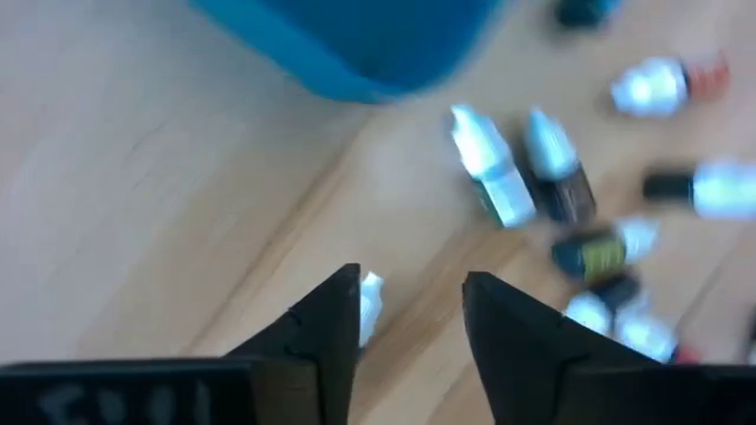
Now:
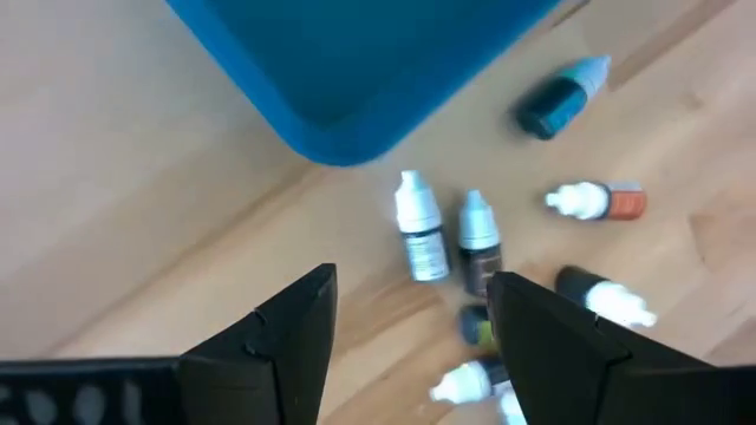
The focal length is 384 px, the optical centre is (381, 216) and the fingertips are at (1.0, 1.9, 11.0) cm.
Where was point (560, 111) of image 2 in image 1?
out of view
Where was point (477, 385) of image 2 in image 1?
[597, 316]
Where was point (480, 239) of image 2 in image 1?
[559, 167]
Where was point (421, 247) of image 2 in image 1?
[496, 190]
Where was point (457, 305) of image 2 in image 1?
[548, 241]
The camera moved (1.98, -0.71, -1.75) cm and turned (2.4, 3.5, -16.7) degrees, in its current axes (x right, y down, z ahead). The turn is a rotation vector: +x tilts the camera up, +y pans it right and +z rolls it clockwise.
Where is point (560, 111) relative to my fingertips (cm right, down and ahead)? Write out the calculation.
Same point in image 1: out of view, so can't triangulate
Depth by eye: about 17.0 cm
Right of the camera = (x - centre x) * depth / focal length = (560 - 381) * 17.0 / 384 = 7.9 cm
Down from the camera = (y - centre y) * depth / focal length = (111 - 216) * 17.0 / 384 = -4.6 cm
From the fingertips = (right, down, depth) - fingertips = (7.9, -4.6, 17.0) - (1.0, 1.9, 11.0) = (6.9, -6.5, 6.0) cm
Would the fingertips close on that exact spot? no
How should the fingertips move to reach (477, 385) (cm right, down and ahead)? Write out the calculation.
Same point in image 1: (597, 316)
Lens distortion: small
Corrected for the turn = (597, 316) rotated by (-2.4, -3.5, 16.7) degrees = (531, 384)
Parallax in x = 531 - 477 = 54 px
Pixels from centre = 531 - 381 = 150 px
Depth = (focal length * move right - pixels from centre * move ahead) / parallax = (384 * 1.98 - 150 * (-1.75)) / 54 = (760.32 - (-262.5)) / 54 = 1022.82 / 54 = 18.9 cm
Right of the camera = (x - centre x) * depth / focal length = (477 - 381) * 18.9 / 384 = 4.7 cm
Down from the camera = (y - centre y) * depth / focal length = (385 - 216) * 18.9 / 384 = 8.3 cm
From the fingertips = (right, down, depth) - fingertips = (4.7, 8.3, 18.9) - (1.0, 1.9, 11.0) = (3.7, 6.4, 7.9) cm
Would the fingertips close on that exact spot? no
